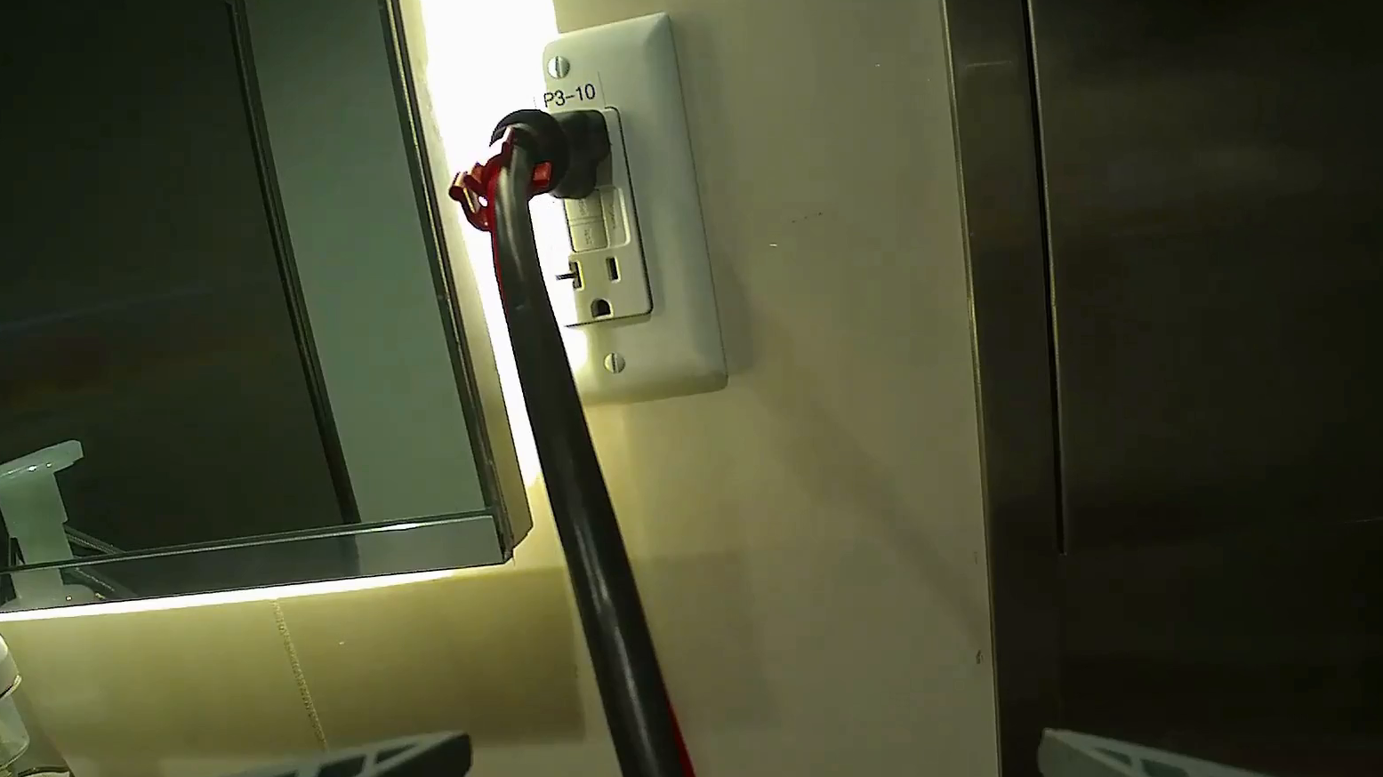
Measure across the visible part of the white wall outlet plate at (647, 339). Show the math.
Actual size ≈ 12.1 cm
Opposite edges: (587, 29), (647, 397)
Size in the image = √((647 - 587)² + (397 - 29)²) = 373 px
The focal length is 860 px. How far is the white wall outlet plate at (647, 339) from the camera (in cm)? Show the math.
Depth = focal length × actual size / size in the image = 860 × 12.1 / 373 = 27.9 cm
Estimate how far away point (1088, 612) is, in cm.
31.7
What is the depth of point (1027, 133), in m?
0.265
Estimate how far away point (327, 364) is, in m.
0.250
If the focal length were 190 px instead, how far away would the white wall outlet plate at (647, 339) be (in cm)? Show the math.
Depth = focal length × actual size / size in the image = 190 × 12.1 / 373 = 6.2 cm
